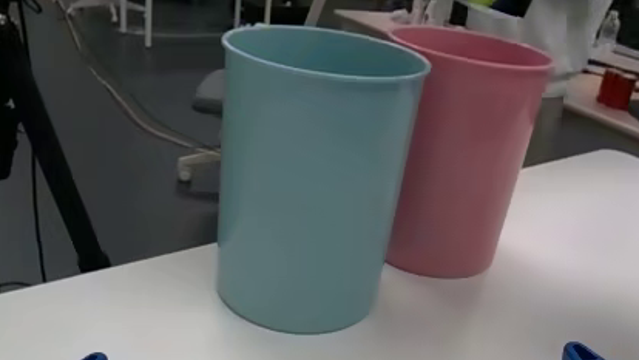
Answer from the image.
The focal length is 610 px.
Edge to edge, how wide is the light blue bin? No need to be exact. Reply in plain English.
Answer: Somewhere near 13 cm.
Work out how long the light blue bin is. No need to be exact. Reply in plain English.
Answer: I make the light blue bin about 25 cm.
